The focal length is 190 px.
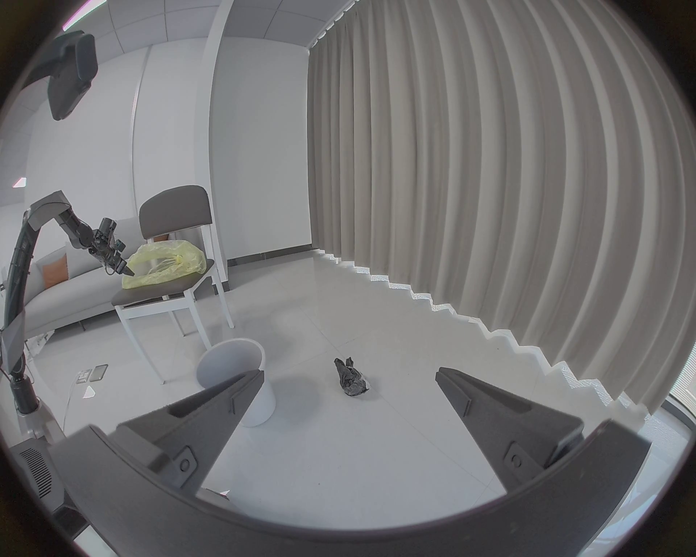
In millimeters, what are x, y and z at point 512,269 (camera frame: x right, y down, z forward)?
(753, -46, 691)

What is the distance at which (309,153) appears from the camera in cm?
206.2

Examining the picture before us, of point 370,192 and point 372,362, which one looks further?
point 370,192

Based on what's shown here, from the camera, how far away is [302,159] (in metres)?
2.09

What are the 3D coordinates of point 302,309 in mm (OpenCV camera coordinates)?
(-296, 195, 1190)

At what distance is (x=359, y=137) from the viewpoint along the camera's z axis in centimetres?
136.0

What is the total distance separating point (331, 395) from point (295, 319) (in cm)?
56.0

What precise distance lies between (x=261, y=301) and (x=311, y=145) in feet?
6.38

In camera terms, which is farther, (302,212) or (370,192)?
(302,212)

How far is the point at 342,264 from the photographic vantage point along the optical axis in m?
2.01

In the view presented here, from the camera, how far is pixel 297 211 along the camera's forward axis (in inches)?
90.09

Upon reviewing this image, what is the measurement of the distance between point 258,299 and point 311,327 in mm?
554

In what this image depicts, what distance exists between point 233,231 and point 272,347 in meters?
1.69

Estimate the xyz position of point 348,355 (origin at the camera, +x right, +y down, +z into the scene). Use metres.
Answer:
(0.003, 0.347, 0.817)

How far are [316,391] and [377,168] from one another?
4.757 feet

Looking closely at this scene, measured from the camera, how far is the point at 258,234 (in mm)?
2100

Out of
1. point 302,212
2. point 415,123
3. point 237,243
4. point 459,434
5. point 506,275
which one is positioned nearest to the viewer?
point 459,434

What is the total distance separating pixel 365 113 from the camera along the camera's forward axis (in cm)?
124.5

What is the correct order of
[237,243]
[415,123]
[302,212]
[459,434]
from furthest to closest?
[302,212], [237,243], [415,123], [459,434]

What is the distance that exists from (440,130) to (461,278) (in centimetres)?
87.1

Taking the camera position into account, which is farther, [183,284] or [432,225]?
[432,225]

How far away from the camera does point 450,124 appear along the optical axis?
731mm

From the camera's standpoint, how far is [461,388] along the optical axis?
7.0 cm
